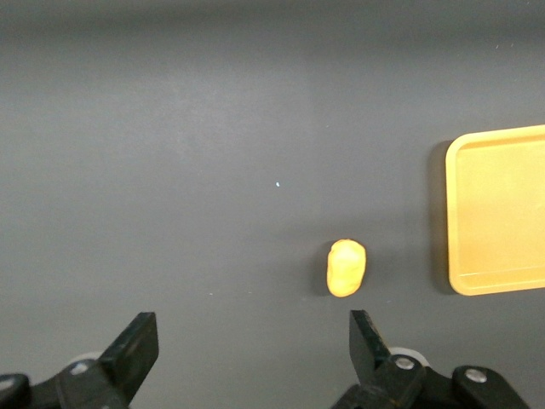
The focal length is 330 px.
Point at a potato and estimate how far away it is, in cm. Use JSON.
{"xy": [346, 267], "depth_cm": 51.0}
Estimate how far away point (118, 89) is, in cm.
51.4
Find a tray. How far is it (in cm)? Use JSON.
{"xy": [498, 214], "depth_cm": 54.6}
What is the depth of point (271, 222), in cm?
54.8
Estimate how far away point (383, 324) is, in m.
0.576
